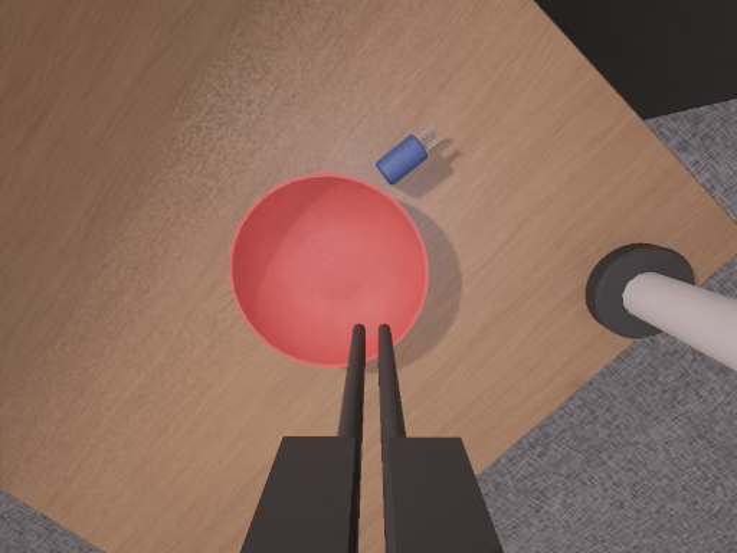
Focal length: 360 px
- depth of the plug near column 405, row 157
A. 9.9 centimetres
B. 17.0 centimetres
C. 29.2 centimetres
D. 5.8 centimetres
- C. 29.2 centimetres
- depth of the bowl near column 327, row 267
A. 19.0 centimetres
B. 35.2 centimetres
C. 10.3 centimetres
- B. 35.2 centimetres
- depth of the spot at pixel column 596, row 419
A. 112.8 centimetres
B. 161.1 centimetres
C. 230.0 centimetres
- A. 112.8 centimetres
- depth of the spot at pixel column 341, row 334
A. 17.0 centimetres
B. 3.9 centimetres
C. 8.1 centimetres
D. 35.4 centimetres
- D. 35.4 centimetres
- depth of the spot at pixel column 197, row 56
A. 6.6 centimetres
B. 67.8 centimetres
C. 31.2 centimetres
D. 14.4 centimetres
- C. 31.2 centimetres
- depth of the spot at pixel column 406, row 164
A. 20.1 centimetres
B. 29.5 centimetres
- B. 29.5 centimetres
